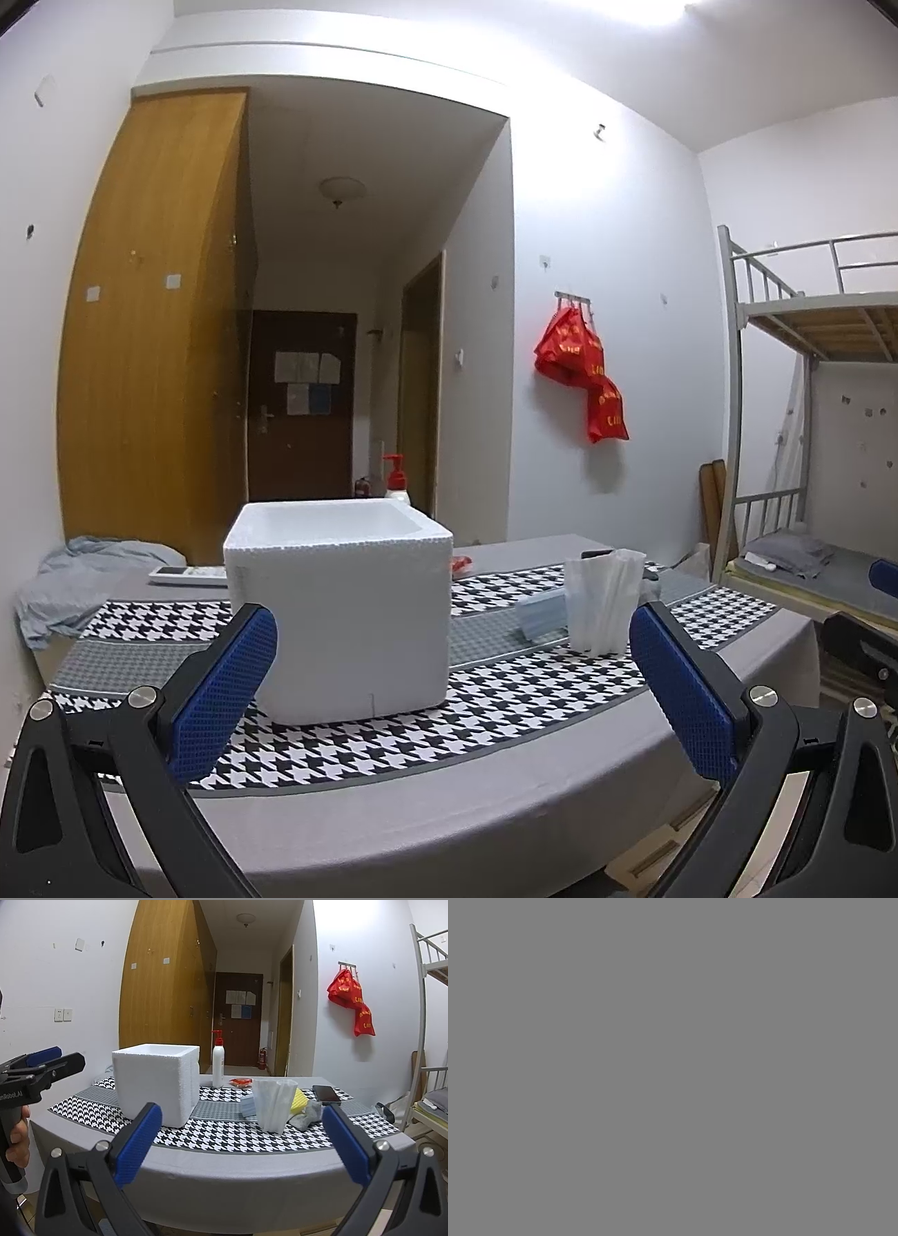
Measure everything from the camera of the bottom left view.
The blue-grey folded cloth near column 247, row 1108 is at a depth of 45.8 cm.
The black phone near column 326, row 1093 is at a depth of 59.6 cm.
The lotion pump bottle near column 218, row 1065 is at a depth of 65.7 cm.
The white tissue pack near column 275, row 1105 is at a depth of 38.5 cm.
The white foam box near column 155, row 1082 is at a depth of 36.6 cm.
